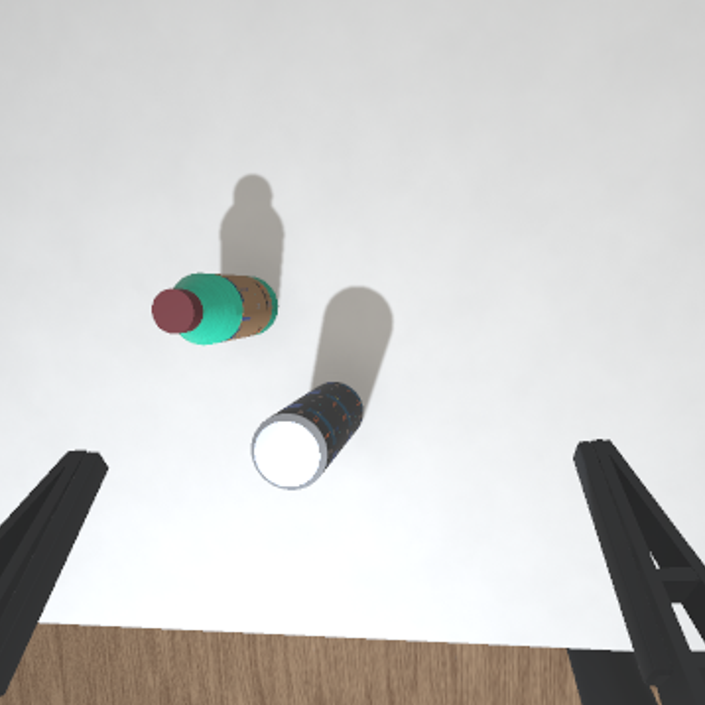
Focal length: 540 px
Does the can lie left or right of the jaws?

Left.

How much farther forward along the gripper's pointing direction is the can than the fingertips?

Approx. 17.0 cm.

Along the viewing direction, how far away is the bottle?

Approx. 37.7 cm.

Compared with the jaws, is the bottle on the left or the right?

Left.

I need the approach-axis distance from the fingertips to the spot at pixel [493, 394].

Approx. 26.6 cm.

